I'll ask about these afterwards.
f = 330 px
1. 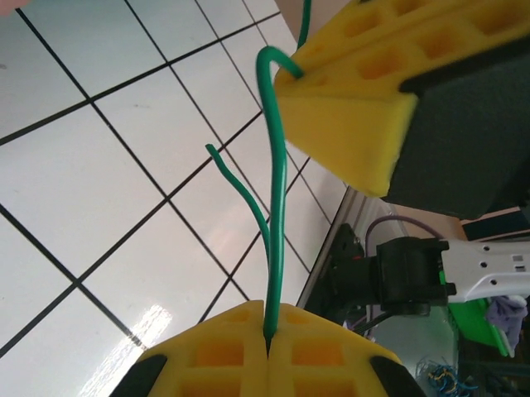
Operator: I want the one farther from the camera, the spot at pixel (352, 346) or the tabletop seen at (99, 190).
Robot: tabletop seen at (99, 190)
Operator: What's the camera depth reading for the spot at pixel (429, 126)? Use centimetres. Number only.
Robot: 7.0
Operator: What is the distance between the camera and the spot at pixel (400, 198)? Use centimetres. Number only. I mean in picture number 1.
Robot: 8.9
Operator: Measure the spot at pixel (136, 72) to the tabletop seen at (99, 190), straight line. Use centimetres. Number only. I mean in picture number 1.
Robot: 11.9
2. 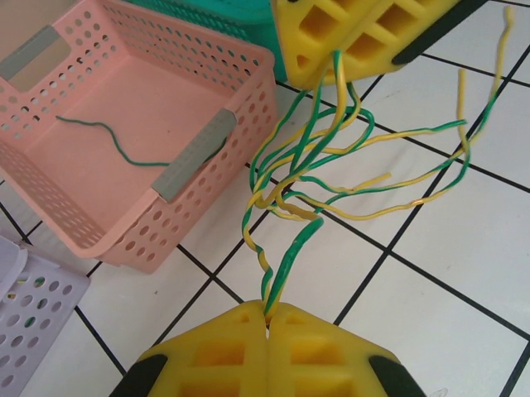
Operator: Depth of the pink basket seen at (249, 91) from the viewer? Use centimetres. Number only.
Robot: 24.6
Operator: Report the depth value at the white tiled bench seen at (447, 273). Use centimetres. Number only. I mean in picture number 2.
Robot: 23.2
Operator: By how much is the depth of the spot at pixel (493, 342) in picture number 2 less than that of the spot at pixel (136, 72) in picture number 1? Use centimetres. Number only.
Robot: 9.0
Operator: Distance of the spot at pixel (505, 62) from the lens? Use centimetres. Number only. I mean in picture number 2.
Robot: 30.2
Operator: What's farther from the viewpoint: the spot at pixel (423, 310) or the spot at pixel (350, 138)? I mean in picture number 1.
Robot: spot at pixel (423, 310)
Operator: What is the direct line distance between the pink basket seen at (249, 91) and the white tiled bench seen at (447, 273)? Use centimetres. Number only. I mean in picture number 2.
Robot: 19.6
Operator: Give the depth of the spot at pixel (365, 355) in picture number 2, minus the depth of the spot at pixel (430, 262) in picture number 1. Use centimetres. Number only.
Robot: -29.2
